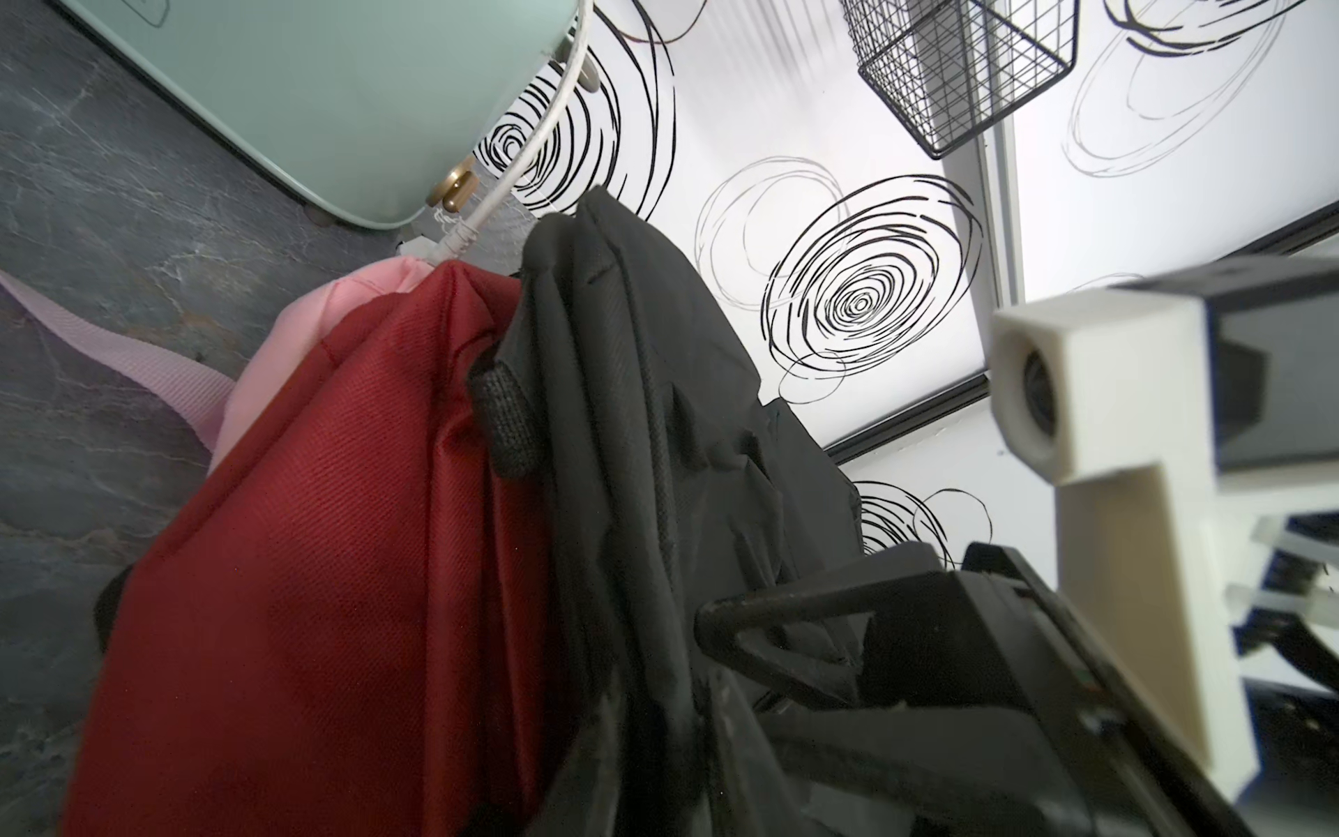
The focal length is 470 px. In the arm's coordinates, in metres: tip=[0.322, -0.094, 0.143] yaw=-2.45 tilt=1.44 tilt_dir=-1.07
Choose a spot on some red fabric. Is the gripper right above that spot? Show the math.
Red fabric: pixel (323, 681)
Going straight down, the gripper lands at: (516, 735)
Error right in the picture ≈ -0.040 m
Error up in the picture ≈ 0.002 m
Picture right, in the arm's axes = (cos(yaw), sin(yaw)) = (cos(-2.45), sin(-2.45)) = (-0.770, -0.638)
Picture up, in the arm's axes = (-sin(yaw), cos(yaw)) = (0.638, -0.770)
Move = error right * picture right + error up * picture up = -0.040 * (-0.770, -0.638) + 0.002 * (0.638, -0.770) = (0.032, 0.024) m
Target = tip + move = (0.322, -0.094) + (0.032, 0.024) = (0.354, -0.070) m
Distance to move = sqrt(0.032^2 + 0.024^2) = 0.040 m
Lined up (within 0.02 m)? 0.040 >= 0.02, so no
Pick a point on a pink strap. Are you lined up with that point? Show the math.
Pink strap: pixel (183, 381)
Going straight down, the gripper lands at: (516, 735)
Error right in the picture ≈ -0.102 m
Error up in the picture ≈ 0.093 m
Picture right, in the arm's axes = (cos(yaw), sin(yaw)) = (cos(-2.45), sin(-2.45)) = (-0.770, -0.638)
Picture up, in the arm's axes = (-sin(yaw), cos(yaw)) = (0.638, -0.770)
Move = error right * picture right + error up * picture up = -0.102 * (-0.770, -0.638) + 0.093 * (0.638, -0.770) = (0.138, -0.007) m
Target = tip + move = (0.322, -0.094) + (0.138, -0.007) = (0.460, -0.101) m
Distance to move = sqrt(0.138^2 + (-0.007)^2) = 0.138 m
Lined up (within 0.02 m)? 0.138 >= 0.02, so no
